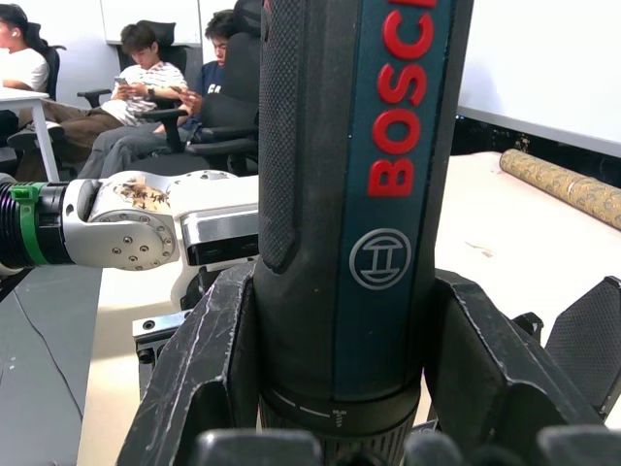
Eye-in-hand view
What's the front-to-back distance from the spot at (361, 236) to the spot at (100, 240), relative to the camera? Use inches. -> 7.1
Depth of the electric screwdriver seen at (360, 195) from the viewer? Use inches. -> 2.4
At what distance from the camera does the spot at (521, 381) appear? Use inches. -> 2.2
